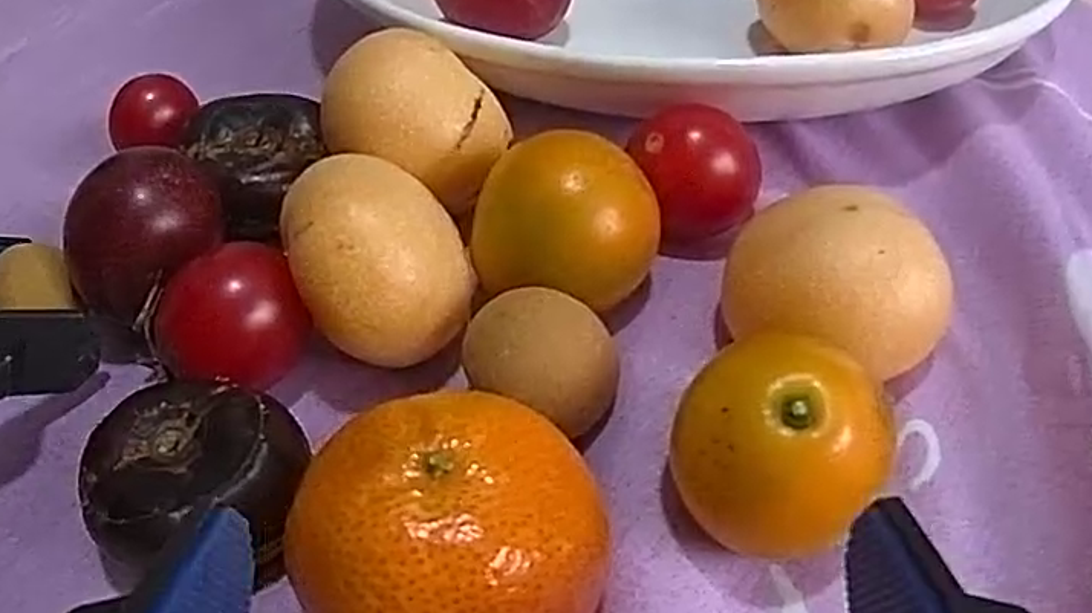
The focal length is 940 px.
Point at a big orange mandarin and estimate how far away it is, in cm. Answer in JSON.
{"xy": [444, 541], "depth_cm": 12.2}
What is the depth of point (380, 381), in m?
0.193
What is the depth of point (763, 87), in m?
0.210
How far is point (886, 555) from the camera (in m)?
0.101
